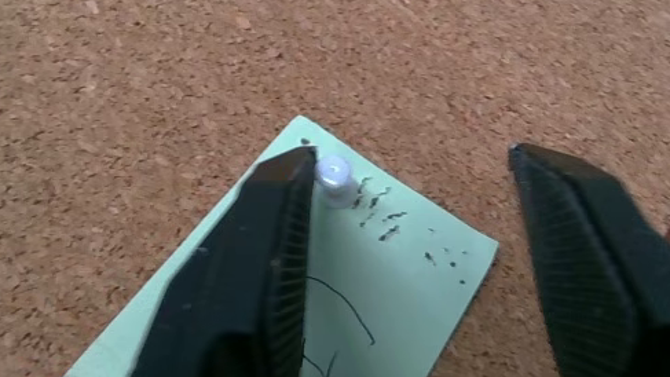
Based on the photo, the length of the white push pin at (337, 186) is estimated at 1.1 cm.
